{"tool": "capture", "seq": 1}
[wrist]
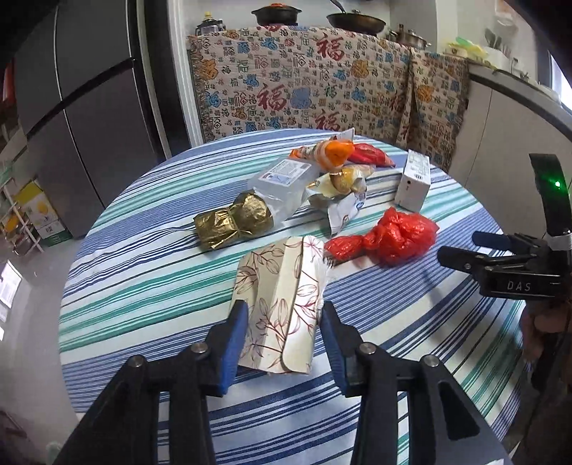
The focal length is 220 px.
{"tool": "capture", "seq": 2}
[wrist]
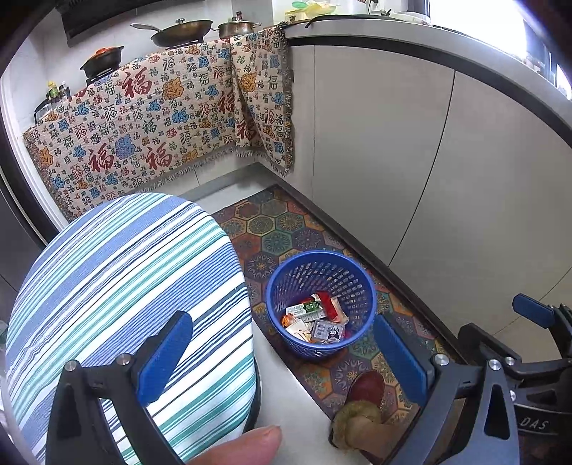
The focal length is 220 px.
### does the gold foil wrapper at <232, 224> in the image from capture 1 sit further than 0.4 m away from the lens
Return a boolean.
false

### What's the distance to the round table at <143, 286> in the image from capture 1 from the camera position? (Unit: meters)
0.192 m

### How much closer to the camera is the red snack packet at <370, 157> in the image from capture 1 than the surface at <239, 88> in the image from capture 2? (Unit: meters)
0.427 m

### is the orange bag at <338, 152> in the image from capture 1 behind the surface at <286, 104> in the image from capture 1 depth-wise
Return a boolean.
false

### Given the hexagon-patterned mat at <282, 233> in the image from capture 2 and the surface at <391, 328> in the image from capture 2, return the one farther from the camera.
the hexagon-patterned mat at <282, 233> in the image from capture 2

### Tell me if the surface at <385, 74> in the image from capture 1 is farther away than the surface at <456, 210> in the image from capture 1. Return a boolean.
true

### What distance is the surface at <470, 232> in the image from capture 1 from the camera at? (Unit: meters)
0.231 m

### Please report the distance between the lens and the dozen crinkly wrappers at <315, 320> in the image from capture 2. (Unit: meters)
0.638 m

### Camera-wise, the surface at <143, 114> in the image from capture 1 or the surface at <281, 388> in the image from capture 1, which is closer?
the surface at <281, 388> in the image from capture 1

